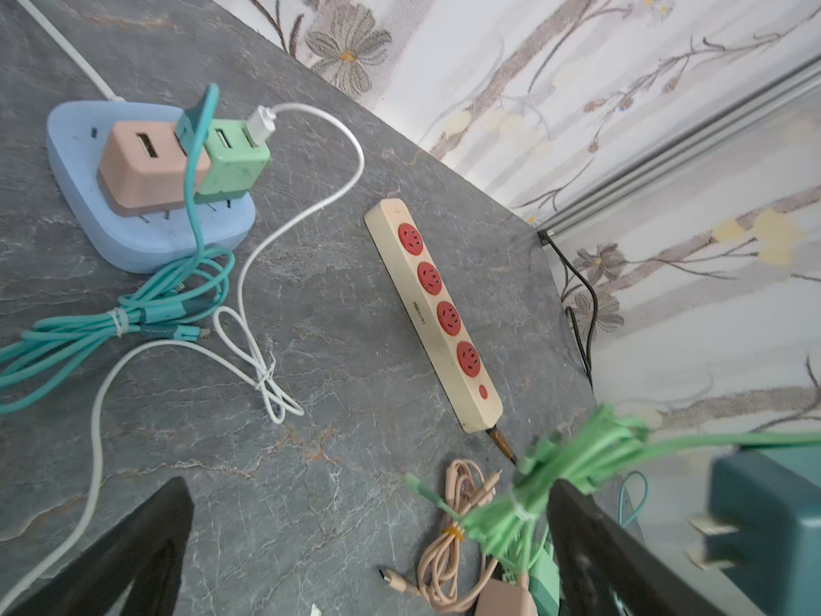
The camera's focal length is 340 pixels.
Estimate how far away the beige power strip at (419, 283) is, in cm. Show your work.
Real size ≈ 24.0 cm
Edges: (380, 201), (488, 428)
Size in the image = √((488 − 380)² + (428 − 201)²) = 251 px
Depth = focal length × real size / size in the image = 340 × 24.0 / 251 = 32.5 cm
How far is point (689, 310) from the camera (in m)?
0.613
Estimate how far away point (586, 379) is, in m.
0.646
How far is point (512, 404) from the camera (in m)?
0.440
